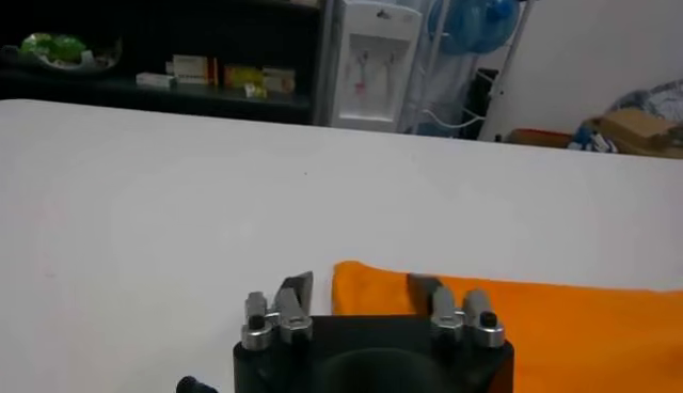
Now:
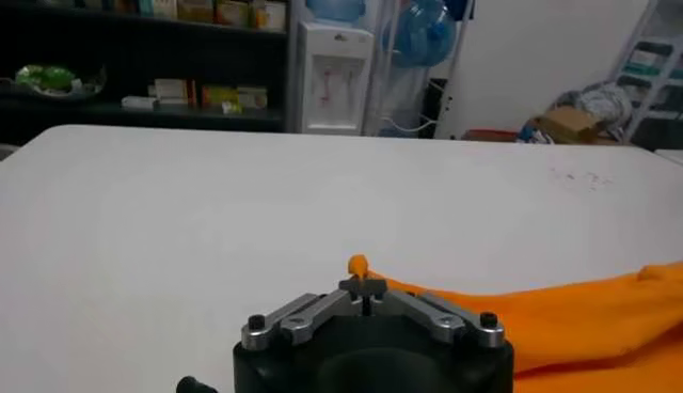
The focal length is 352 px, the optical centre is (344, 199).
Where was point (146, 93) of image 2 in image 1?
[163, 70]
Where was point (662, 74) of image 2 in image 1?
out of view
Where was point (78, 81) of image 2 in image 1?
[88, 53]
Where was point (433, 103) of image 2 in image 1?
[481, 96]
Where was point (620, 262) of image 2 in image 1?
out of view
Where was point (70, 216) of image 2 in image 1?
out of view
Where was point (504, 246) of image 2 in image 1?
out of view
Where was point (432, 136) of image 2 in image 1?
[477, 134]
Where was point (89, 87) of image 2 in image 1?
[102, 60]
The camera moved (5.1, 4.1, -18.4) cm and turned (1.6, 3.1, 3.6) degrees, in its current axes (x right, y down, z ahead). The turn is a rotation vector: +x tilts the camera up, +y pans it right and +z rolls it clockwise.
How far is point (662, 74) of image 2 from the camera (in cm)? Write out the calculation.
Match in image 1: out of view, so can't triangulate
Depth ~ 208.1 cm
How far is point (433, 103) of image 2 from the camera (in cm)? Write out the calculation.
Match in image 1: (481, 96)
Lens distortion: small
Without the rotation = (481, 96) rotated by (-1.6, -3.1, -3.6) degrees = (452, 101)
Parallax in x = 452 - 433 = 19 px
Pixels from centre = 452 - 344 = 108 px
Depth = (focal length * move right - pixels from centre * move ahead) / parallax = (352 * 5.1 - 108 * (-18.4)) / 19 = (1795.2 - (-1987.2)) / 19 = 3782.4 / 19 = 199.1 cm
